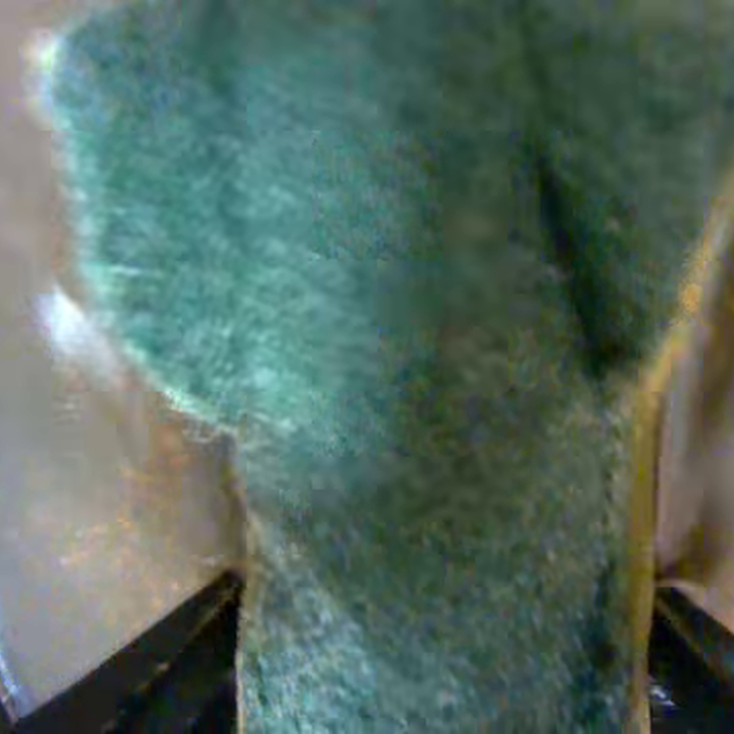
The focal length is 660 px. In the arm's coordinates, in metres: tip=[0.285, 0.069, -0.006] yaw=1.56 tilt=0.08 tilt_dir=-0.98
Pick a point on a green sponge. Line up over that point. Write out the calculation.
Green sponge: pixel (425, 306)
Where the gripper would land: (435, 607)
Offset right in the image ≈ -0.002 m
Offset up in the image ≈ 0.047 m
Image right, in the arm's axes = (cos(yaw), sin(yaw)) = (cos(1.56), sin(1.56)) = (0.011, 1.000)
Image up, in the arm's axes = (-sin(yaw), cos(yaw)) = (-1.000, 0.011)
Move = offset right * image right + offset up * image up = -0.002 * (0.011, 1.000) + 0.047 * (-1.000, 0.011) = (-0.047, -0.001) m
Goal = tip + move = (0.285, 0.069) + (-0.047, -0.001) = (0.238, 0.068) m
Distance to move = sqrt((-0.047)^2 + (-0.001)^2) = 0.047 m
Lined up already (within 0.02 m)? 0.047 >= 0.02, so no
